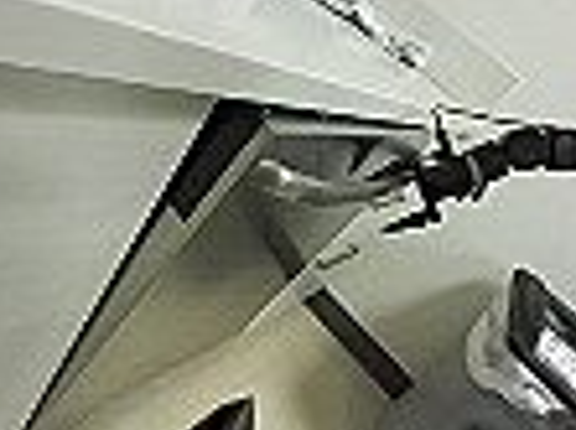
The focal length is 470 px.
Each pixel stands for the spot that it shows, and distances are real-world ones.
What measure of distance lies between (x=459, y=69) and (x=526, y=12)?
0.229m

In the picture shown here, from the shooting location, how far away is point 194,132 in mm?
437

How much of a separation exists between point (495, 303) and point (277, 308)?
62.0 cm

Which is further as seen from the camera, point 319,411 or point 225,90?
point 319,411

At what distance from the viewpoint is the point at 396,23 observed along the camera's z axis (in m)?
1.460

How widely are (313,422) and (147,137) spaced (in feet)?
3.860

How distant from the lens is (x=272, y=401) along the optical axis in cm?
133.9

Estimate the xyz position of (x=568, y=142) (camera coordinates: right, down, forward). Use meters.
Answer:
(0.423, -0.110, 0.684)

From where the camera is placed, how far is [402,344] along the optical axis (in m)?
1.632

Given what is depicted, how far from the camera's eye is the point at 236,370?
1.354 m

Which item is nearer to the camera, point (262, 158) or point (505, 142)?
point (262, 158)

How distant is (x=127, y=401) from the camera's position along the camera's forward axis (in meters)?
1.098

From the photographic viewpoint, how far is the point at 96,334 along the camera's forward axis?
0.633m

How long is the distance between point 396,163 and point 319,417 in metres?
0.916

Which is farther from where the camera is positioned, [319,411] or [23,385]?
[319,411]

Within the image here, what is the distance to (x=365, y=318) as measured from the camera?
169.2cm

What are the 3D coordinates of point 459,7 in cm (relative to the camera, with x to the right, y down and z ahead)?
(50.9, -61.7, 137.0)
